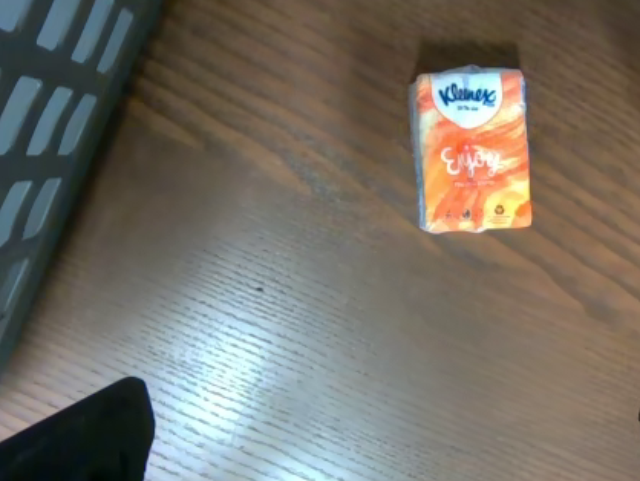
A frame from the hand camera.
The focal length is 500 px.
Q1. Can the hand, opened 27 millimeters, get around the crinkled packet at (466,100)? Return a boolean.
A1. false

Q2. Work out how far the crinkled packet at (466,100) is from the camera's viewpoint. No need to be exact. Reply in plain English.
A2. The distance from the camera to the crinkled packet at (466,100) is 9 inches.

